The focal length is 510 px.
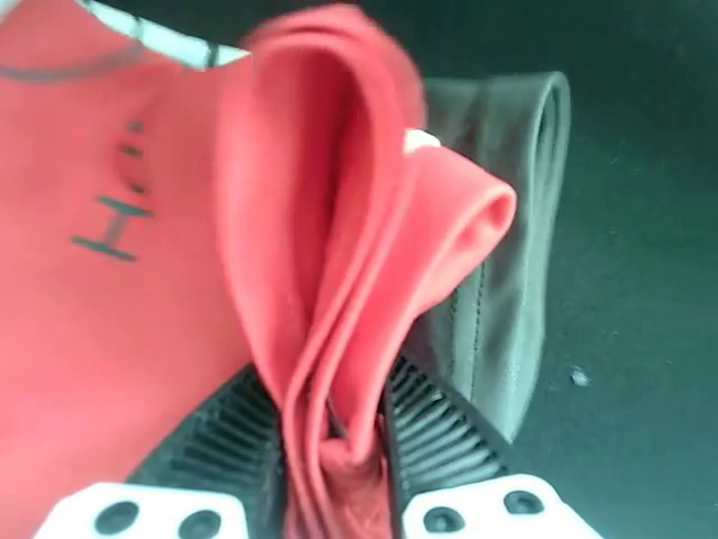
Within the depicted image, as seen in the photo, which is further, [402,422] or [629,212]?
[629,212]

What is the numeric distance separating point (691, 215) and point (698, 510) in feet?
0.552

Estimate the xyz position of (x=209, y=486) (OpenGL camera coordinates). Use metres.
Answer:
(-0.023, -0.036, -0.082)

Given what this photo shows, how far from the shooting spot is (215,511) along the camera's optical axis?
0.241 feet

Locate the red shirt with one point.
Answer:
[134,282]

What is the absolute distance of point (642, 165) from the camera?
0.274 m

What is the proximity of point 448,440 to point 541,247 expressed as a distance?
0.548 feet

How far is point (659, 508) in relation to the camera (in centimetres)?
27.7

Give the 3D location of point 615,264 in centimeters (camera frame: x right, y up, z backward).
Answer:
(13.6, -0.1, -26.6)

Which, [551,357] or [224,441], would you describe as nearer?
[224,441]

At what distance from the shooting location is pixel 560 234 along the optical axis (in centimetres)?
25.4

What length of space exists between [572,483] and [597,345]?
0.229 feet

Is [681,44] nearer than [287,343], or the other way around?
[287,343]

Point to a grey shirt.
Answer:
(511, 226)

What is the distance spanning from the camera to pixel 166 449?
8.9 cm

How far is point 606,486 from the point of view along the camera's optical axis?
0.263 meters

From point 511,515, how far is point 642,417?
24.3 centimetres

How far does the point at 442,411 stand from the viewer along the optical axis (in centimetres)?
9.8

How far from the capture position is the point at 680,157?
285mm
